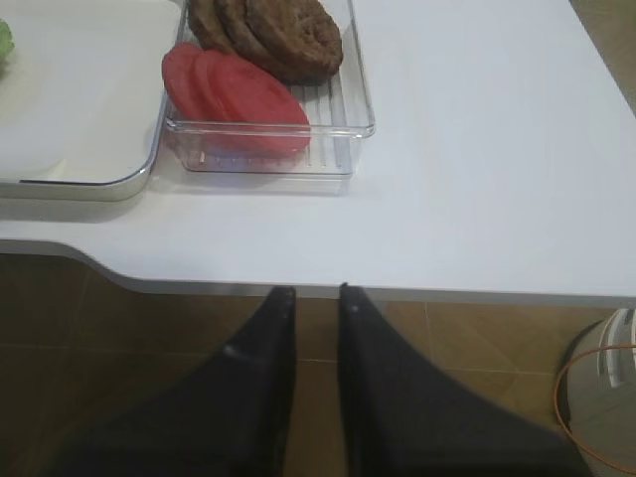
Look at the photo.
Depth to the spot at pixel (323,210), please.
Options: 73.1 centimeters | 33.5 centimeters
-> 33.5 centimeters
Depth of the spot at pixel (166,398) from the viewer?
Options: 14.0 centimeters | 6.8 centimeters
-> 6.8 centimeters
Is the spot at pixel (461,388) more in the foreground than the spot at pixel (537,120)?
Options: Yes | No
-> Yes
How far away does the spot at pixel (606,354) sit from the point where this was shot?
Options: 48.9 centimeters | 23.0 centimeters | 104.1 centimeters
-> 104.1 centimeters
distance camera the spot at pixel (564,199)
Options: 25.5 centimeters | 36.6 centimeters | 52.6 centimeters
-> 36.6 centimeters
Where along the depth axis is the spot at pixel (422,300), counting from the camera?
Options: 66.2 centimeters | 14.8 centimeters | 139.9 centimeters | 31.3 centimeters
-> 31.3 centimeters
